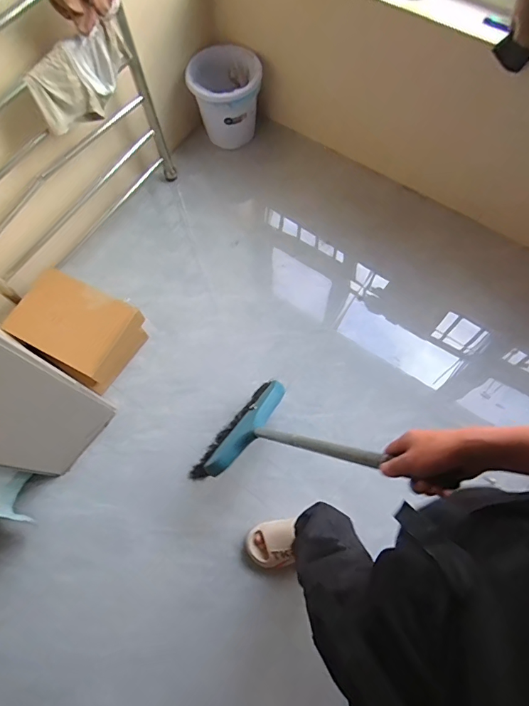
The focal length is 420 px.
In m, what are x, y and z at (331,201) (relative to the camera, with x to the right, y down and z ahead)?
(0.293, -0.661, 1.849)

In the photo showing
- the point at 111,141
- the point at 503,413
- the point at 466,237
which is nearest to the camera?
the point at 111,141

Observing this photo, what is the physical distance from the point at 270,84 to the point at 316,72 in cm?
21.2

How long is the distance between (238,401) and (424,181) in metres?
1.023

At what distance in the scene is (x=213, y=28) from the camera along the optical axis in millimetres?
1483

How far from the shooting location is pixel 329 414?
1320mm

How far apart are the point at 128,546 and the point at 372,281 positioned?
1.631m

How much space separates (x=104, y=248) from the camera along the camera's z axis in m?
1.658

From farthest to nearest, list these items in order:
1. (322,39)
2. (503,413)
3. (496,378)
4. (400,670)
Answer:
1. (496,378)
2. (503,413)
3. (322,39)
4. (400,670)

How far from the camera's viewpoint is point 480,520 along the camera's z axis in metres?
0.460

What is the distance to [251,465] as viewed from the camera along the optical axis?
1289 mm

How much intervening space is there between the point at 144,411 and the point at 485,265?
1.366 m

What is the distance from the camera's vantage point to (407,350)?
2360 mm

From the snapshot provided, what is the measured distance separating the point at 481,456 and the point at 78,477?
1.196 meters

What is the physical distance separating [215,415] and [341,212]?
1081 millimetres

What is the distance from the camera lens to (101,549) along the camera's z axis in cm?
122.5

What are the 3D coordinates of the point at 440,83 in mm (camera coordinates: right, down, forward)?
(509, -779, 1229)

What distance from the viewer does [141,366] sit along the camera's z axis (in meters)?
1.419

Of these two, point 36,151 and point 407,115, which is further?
point 407,115

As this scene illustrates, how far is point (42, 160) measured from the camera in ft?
3.921

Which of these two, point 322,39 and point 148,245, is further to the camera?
point 148,245

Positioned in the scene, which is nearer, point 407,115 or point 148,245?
point 407,115

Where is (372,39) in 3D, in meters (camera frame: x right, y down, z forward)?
(0.312, -0.908, 1.231)
